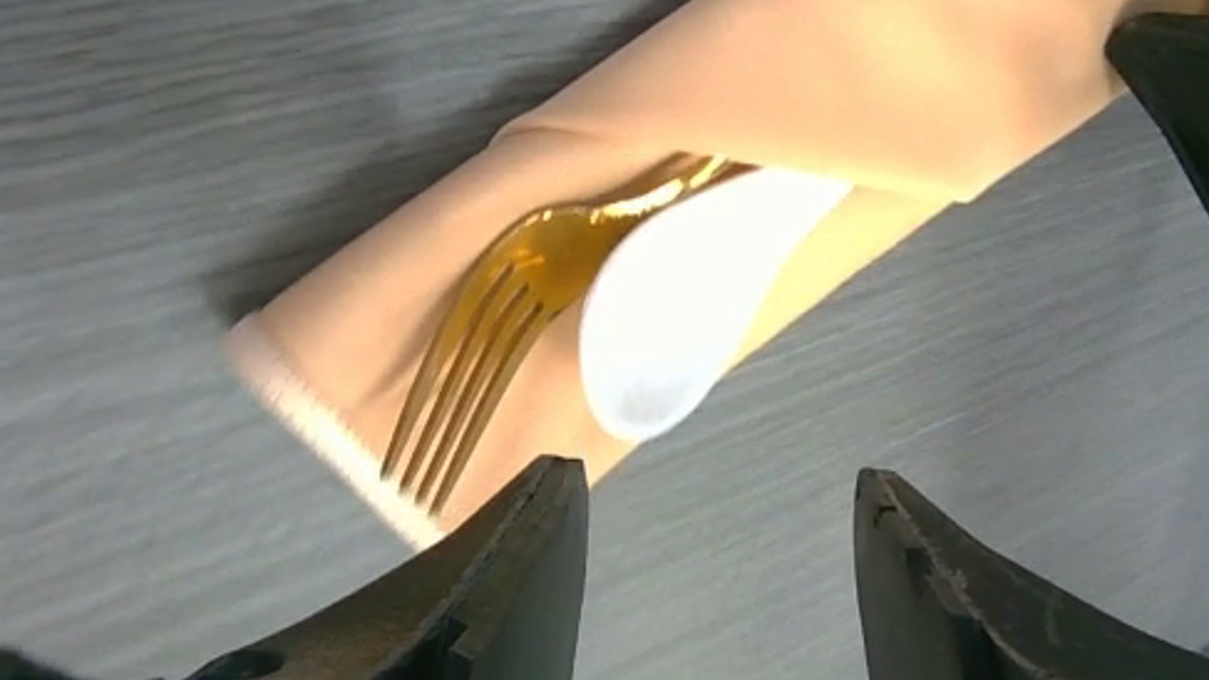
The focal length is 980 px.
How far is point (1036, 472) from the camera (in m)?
0.372
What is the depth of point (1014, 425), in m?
0.346
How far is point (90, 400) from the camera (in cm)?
17.7
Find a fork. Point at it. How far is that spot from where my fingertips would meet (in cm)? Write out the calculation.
Where the fingertips would meet: at (717, 477), depth ~ 14.9 cm
Fork: at (542, 264), depth ~ 19.6 cm
Forward = object depth - fingertip depth = 19.6 - 14.9 = 4.7 cm
Right of the fingertips ~ -3.6 cm
Down from the fingertips ~ -3.7 cm
Distance = sqrt(forward**2 + right**2 + down**2) = sqrt(4.7**2 + (-3.6)**2 + (-3.7)**2) = 7.0 cm
